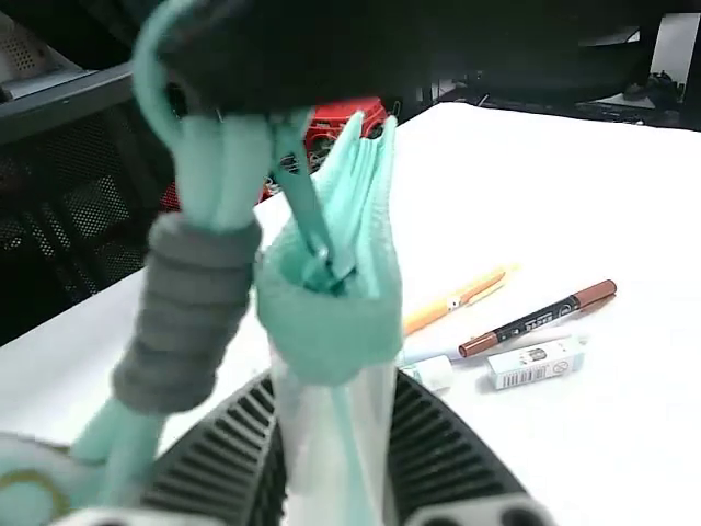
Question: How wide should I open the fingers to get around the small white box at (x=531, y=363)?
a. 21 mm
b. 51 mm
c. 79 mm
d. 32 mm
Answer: a

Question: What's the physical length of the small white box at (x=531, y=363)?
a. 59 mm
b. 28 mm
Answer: a

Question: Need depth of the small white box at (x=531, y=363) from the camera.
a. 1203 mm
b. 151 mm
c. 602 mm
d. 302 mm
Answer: d

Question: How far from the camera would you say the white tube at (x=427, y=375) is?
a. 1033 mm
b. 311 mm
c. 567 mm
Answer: b

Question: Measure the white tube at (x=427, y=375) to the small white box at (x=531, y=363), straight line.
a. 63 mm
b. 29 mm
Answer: a

